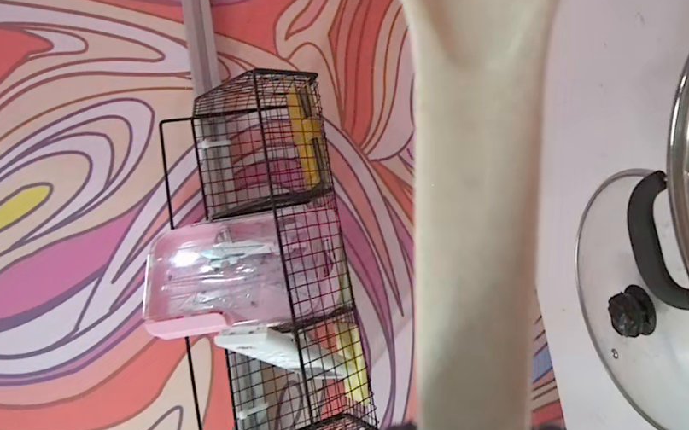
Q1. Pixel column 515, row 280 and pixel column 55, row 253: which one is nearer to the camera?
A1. pixel column 515, row 280

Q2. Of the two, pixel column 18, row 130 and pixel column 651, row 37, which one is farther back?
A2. pixel column 18, row 130

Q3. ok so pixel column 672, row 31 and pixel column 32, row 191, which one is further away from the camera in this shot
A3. pixel column 32, row 191

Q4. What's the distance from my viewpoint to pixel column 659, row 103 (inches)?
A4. 18.8

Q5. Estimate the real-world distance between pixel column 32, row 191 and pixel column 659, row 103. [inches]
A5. 25.8

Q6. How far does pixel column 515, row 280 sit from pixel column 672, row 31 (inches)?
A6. 18.8

